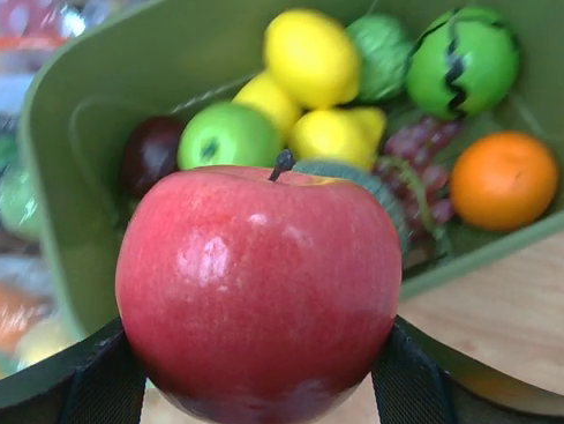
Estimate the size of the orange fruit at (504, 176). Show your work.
True size: about 7.5 cm
Opposite edges: (504, 132), (504, 230)
Apparent size = 230 - 132 = 98 px
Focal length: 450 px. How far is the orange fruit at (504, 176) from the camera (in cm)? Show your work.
Distance = focal length * true size / apparent size = 450 * 7.5 / 98 = 34.4 cm
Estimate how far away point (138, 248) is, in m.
0.104
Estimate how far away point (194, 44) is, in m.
0.370
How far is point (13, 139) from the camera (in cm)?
38.2
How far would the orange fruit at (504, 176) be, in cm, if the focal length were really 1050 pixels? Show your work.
Distance = focal length * true size / apparent size = 1050 * 7.5 / 98 = 80.4 cm
